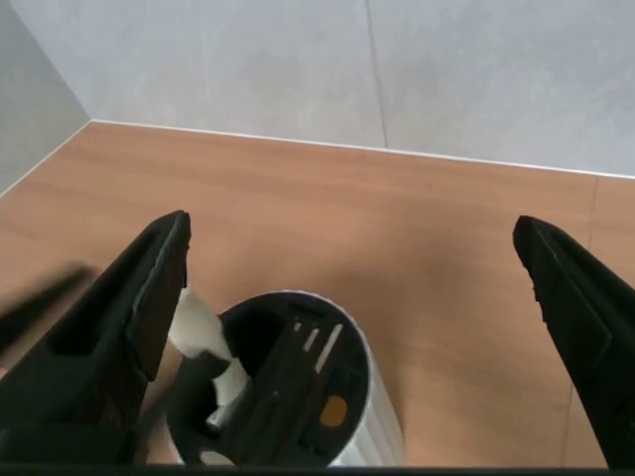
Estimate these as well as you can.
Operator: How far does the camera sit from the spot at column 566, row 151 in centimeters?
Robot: roughly 54.7 cm
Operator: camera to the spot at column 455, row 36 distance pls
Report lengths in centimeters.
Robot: roughly 50.4 cm
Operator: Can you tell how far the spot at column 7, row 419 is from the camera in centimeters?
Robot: roughly 6.3 cm
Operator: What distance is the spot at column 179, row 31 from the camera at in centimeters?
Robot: roughly 67.3 cm
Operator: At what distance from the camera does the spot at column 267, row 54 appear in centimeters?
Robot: roughly 63.7 cm
